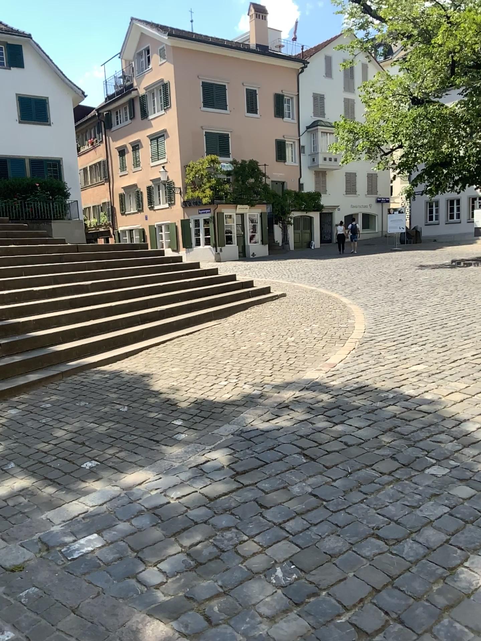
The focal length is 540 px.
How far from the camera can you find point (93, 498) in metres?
3.09

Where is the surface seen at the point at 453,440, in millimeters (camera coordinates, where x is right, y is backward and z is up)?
(1426, -3604, -822)

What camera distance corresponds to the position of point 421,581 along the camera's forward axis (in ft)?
7.37

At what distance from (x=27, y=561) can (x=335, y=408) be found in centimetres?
263

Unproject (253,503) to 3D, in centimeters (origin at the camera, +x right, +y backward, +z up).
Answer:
(6, -293, -101)

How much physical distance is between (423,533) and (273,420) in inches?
69.4

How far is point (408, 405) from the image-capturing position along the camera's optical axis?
4.33 metres

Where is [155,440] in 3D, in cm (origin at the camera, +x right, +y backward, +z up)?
(-63, -391, -89)

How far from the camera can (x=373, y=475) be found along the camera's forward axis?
3.18 meters

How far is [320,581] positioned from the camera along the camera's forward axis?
2.28 metres

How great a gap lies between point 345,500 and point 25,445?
2335mm

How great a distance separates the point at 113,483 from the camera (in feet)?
10.7

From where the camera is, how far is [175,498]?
3033 mm

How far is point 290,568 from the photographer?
2.36 m

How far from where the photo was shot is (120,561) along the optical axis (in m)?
2.47

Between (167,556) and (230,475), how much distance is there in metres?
0.85
